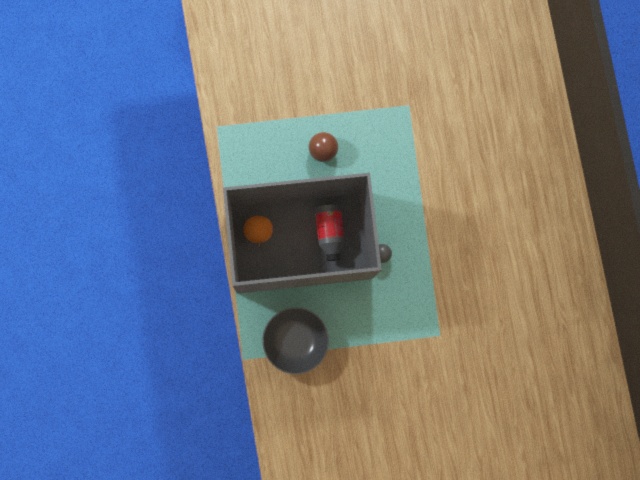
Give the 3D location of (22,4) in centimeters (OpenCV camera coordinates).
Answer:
(-85.5, -67.7, 302.1)

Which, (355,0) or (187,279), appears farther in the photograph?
(187,279)

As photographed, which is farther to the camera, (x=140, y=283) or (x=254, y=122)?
(x=140, y=283)

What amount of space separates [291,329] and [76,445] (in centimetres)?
90.9

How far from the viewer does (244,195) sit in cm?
220.4

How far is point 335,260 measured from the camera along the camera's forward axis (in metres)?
2.309

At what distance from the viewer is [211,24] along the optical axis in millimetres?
2386

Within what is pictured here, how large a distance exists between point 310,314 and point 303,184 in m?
0.303

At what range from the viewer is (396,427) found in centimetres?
229.1

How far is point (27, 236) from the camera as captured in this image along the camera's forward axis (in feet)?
9.648

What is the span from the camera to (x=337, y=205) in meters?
2.294

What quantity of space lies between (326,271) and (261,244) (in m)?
0.156

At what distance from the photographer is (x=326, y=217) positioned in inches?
89.84

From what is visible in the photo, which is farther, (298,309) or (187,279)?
(187,279)

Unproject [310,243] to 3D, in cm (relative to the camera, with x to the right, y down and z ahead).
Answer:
(-2.1, 0.8, 233.0)

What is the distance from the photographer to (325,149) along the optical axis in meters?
2.294

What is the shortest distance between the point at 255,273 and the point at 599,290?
2.516 ft
